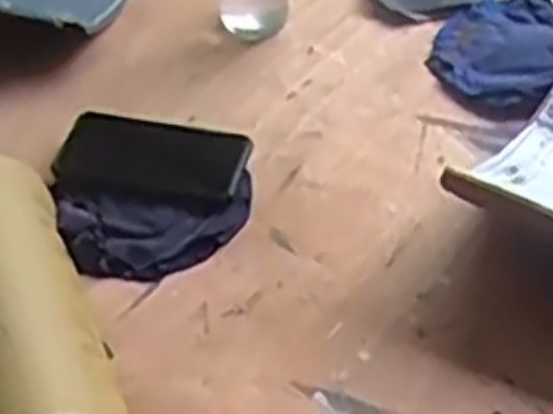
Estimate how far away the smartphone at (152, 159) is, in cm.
87.7
